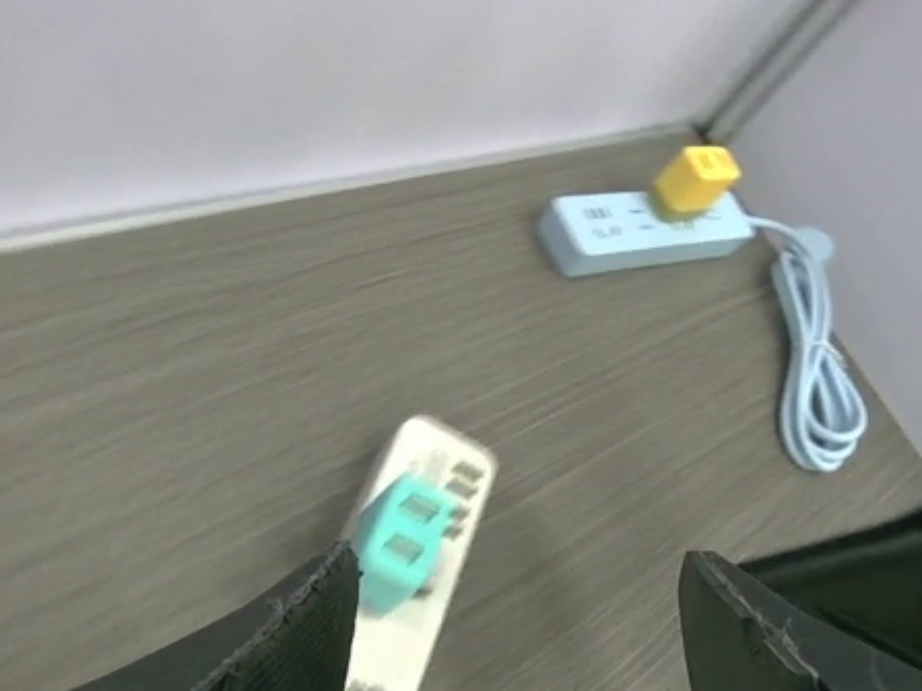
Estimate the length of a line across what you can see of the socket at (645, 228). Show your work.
True size: about 4.8 cm
Endpoints: (641, 193), (650, 264)
Size in pixels = sqrt((650 - 641)^2 + (264 - 193)^2) = 72 px
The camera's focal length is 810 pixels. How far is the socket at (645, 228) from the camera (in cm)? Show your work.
Depth = focal length * true size / size in pixels = 810 * 4.8 / 72 = 54.0 cm
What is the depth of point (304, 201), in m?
0.429
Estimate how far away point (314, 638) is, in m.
0.118
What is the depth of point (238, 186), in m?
0.412
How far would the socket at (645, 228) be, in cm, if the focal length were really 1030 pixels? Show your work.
Depth = focal length * true size / size in pixels = 1030 * 4.8 / 72 = 68.7 cm
